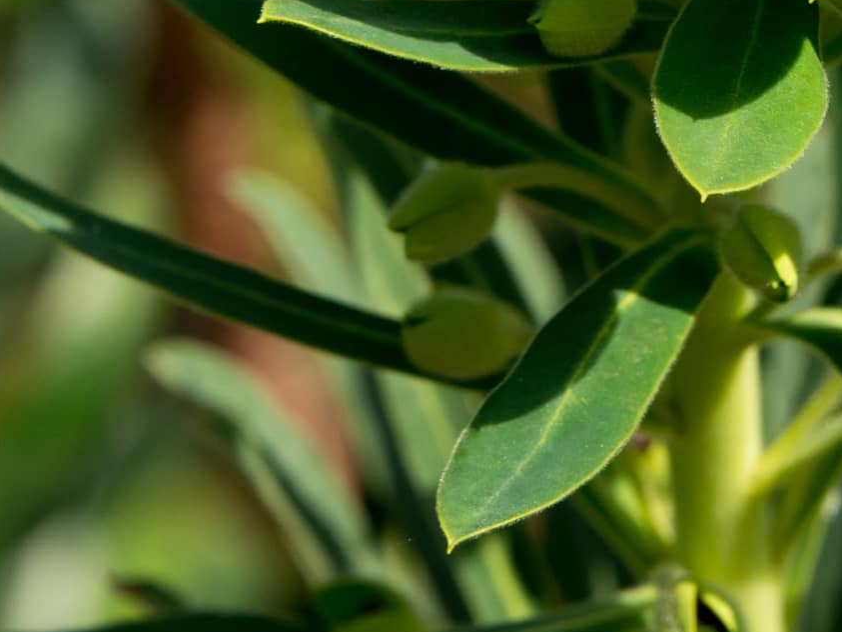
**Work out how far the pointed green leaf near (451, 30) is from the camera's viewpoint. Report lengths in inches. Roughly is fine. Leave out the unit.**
9

